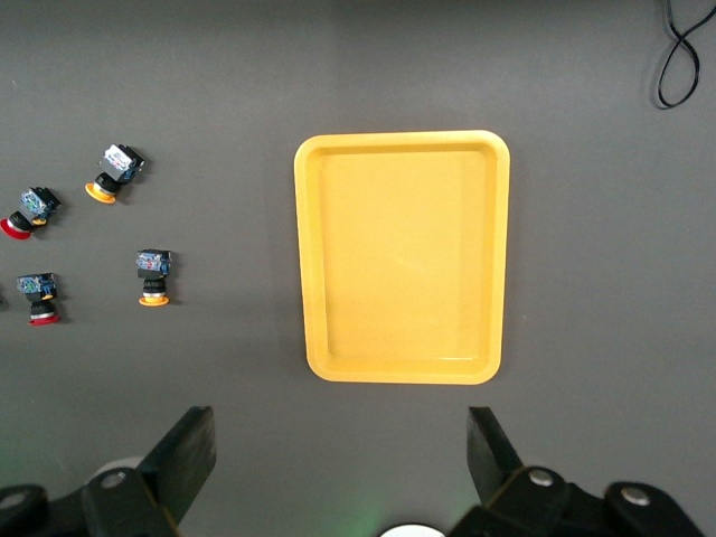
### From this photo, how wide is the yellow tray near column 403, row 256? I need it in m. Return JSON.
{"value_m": 0.267}

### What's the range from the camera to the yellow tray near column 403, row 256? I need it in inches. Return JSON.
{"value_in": 23.1}

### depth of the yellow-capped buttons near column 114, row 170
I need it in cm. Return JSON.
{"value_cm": 57.9}

